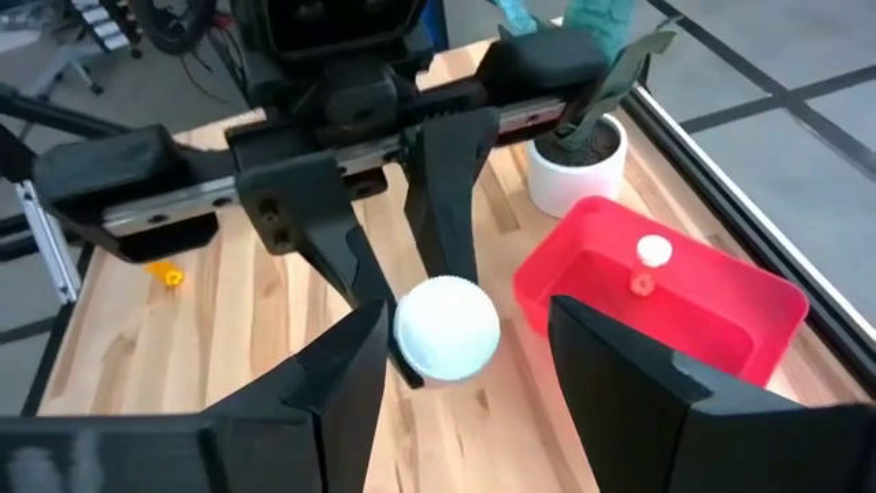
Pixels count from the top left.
Operator: Give the bottle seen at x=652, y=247's location relative to the fingertip point as (x, y, z) in cm; axes follow the camera with x forward, y right, z down.
Robot: (25.7, 16.7, -1.7)
